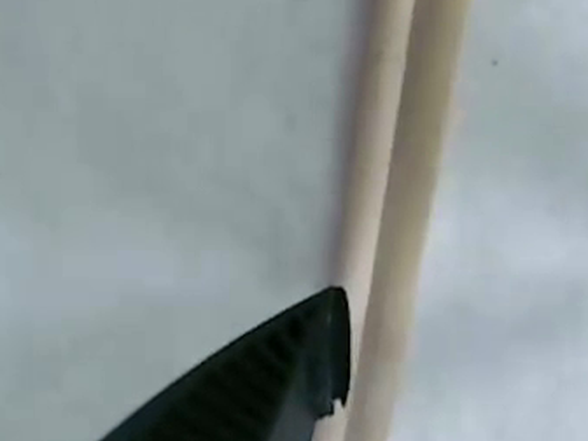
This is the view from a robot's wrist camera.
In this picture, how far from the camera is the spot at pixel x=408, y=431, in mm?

roughly 168 millimetres

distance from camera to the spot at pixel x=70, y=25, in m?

roughly 0.137 metres

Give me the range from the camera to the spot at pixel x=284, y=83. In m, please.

roughly 0.141 metres

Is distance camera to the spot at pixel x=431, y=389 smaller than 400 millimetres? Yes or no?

yes

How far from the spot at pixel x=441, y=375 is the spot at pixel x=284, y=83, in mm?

roughly 69 millimetres

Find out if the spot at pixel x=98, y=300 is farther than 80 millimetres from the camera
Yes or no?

yes

